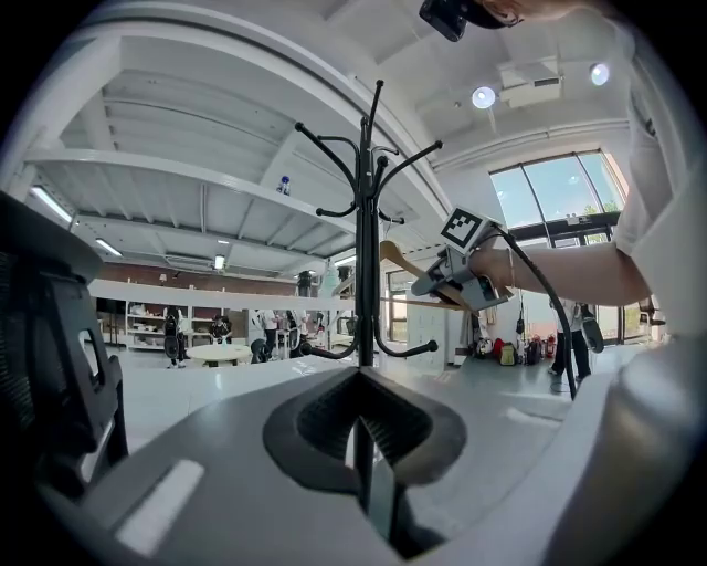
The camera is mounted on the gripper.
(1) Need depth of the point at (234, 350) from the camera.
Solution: 213.6 centimetres
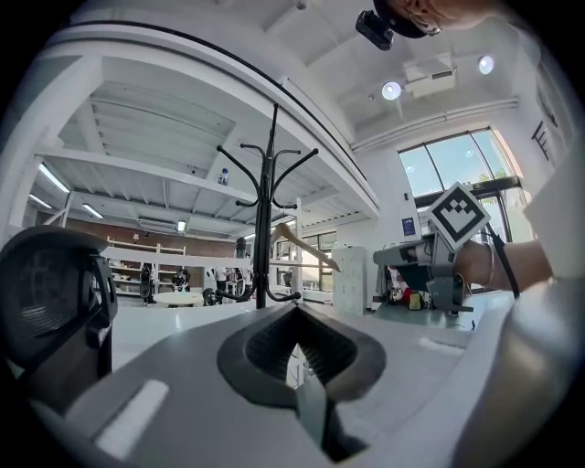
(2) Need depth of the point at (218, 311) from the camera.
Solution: 94.9 centimetres
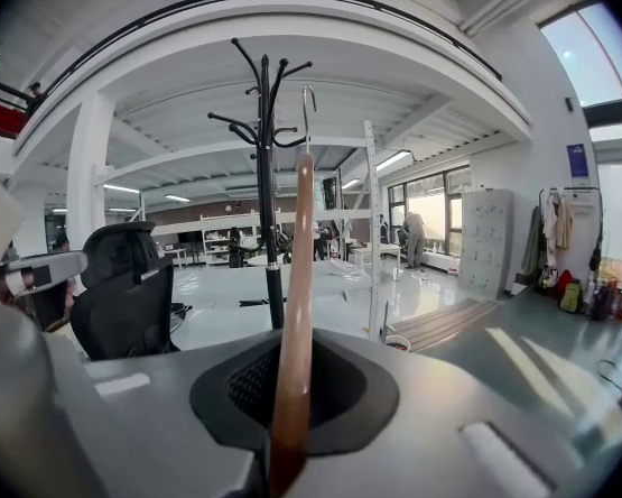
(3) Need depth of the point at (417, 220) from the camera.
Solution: 374.0 centimetres
